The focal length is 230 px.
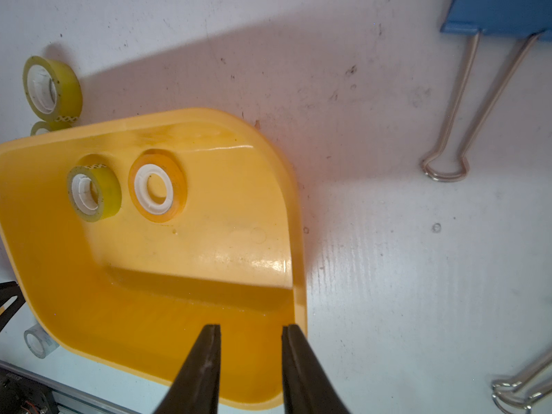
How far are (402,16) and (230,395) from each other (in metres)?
0.231

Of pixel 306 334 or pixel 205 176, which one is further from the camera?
pixel 205 176

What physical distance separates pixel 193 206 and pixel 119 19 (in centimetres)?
14.5

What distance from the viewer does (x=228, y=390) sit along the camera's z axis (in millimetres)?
152

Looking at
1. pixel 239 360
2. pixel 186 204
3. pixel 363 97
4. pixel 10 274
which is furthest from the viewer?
pixel 10 274

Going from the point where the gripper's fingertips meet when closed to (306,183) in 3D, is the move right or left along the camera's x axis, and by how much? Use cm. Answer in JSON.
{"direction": "right", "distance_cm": 2.8}

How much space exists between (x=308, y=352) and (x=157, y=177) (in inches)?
6.87

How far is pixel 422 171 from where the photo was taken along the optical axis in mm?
144

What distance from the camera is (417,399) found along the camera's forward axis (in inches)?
7.24

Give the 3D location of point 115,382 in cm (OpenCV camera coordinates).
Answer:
(-22.2, 22.5, 30.2)

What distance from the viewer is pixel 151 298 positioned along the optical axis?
0.745ft

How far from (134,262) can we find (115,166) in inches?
3.60

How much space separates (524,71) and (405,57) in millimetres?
53

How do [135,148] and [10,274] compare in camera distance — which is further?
[10,274]

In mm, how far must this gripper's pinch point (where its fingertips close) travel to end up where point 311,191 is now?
97

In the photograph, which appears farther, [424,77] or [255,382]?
[255,382]

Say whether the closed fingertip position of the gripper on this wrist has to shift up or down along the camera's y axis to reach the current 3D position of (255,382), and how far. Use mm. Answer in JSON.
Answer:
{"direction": "down", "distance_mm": 59}

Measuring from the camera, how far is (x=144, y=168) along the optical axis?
0.597 ft

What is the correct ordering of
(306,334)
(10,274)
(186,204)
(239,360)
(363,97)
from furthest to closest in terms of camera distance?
(10,274)
(186,204)
(239,360)
(363,97)
(306,334)

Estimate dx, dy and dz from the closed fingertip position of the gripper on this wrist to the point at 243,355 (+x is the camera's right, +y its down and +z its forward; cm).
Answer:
(-1.8, 5.3, 7.7)

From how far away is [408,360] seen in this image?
0.583 feet

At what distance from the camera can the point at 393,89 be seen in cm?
13.7

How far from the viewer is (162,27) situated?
0.532 feet

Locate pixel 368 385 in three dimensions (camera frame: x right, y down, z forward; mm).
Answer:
(73, 133, 192)

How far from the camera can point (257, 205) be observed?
6.93 inches

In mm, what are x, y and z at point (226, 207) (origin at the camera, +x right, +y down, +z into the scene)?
(-41, 0, 183)

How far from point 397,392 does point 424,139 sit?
0.578 feet
